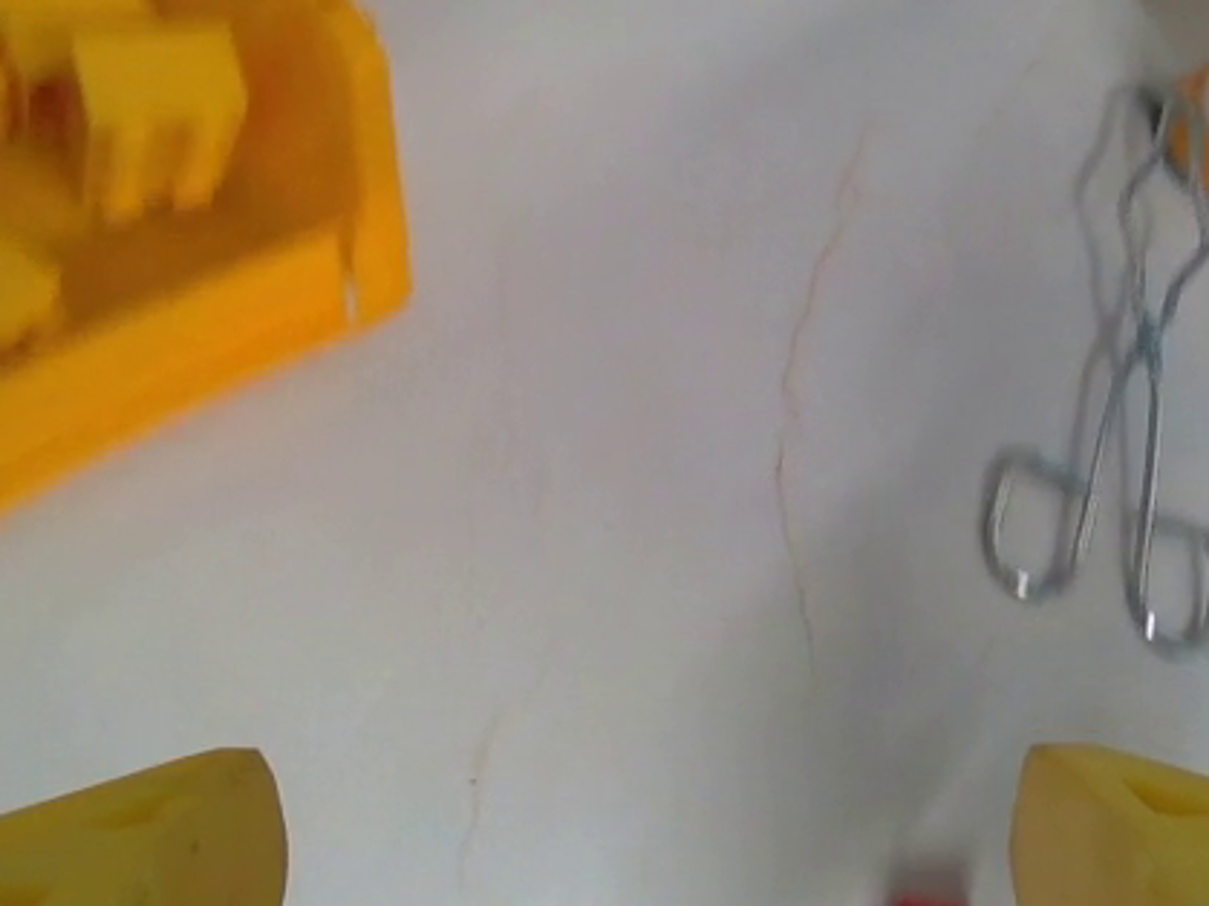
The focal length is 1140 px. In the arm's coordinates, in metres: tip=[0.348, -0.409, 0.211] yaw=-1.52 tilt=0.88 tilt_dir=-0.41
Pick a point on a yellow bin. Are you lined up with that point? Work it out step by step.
Yellow bin: pixel (137, 353)
Spot straight below the gripper: (254, 776)
Offset right in the image ≈ -0.037 m
Offset up in the image ≈ 0.080 m
Image right, in the arm's axes = (cos(yaw), sin(yaw)) = (cos(-1.52), sin(-1.52)) = (0.051, -0.999)
Image up, in the arm's axes = (-sin(yaw), cos(yaw)) = (0.999, 0.051)
Move = offset right × image right + offset up × image up = -0.037 × (0.051, -0.999) + 0.080 × (0.999, 0.051) = (0.078, 0.041) m
Goal = tip + move = (0.348, -0.409) + (0.078, 0.041) = (0.426, -0.368) m
Distance to move = √(0.078² + 0.041²) = 0.088 m
Lined up (within 0.02 m)? 0.088 ≥ 0.02, so no
